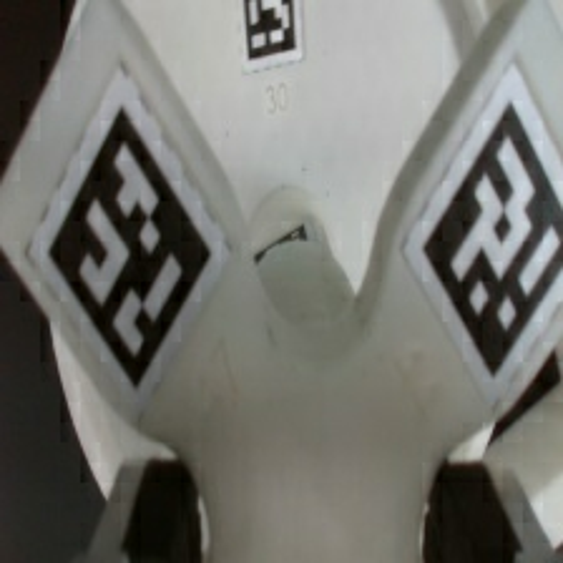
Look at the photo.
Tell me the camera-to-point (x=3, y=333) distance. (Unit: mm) Roughly 180 millimetres.
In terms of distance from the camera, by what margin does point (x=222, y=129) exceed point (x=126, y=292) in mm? Roughly 103 millimetres.
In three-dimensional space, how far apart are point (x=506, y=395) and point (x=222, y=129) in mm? Roughly 127 millimetres.
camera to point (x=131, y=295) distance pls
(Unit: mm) Roughly 64 millimetres.
